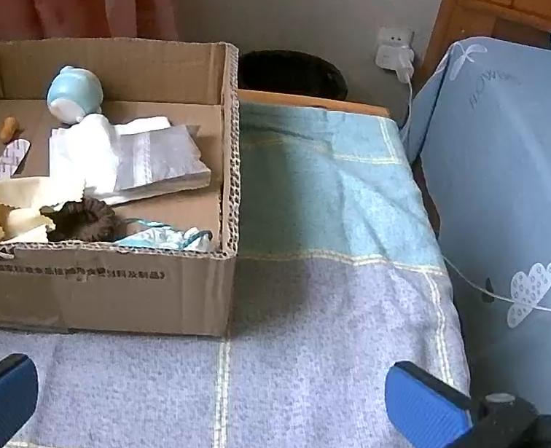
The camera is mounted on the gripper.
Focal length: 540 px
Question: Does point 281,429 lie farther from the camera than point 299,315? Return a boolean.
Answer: false

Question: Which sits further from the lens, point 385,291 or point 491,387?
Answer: point 491,387

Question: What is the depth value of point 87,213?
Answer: 13.8 inches

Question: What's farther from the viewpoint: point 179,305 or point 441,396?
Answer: point 179,305

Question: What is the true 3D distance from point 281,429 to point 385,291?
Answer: 5.0 inches

